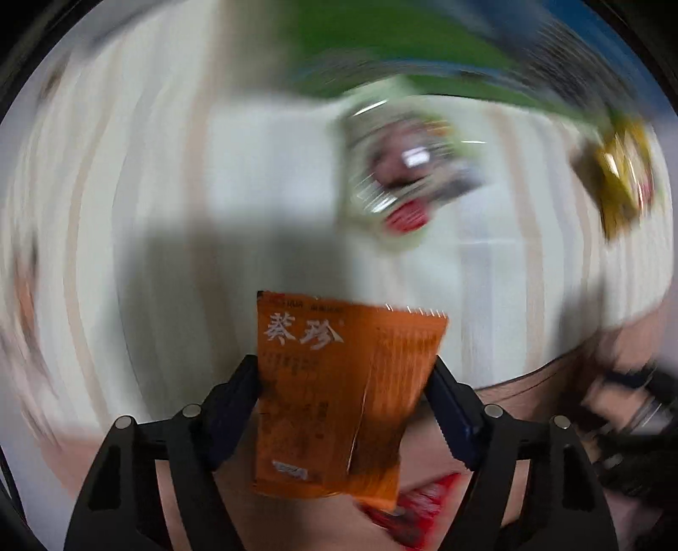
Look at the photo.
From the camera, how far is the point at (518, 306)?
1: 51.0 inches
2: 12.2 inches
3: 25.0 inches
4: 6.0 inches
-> 4
